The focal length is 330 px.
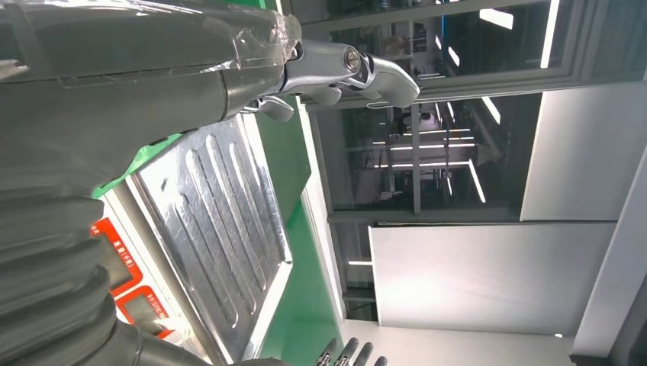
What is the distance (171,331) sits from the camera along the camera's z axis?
0.312 metres

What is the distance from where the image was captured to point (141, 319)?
0.947 ft
